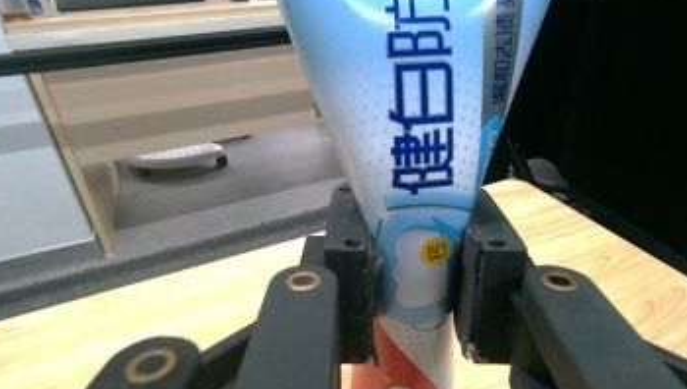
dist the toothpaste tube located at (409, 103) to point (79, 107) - 1.48 metres.
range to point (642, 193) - 1.13 metres.
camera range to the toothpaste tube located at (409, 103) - 0.08 metres.
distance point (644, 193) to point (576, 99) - 0.36 metres.
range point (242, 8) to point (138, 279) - 0.96 metres.
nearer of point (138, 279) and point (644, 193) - Point (644, 193).
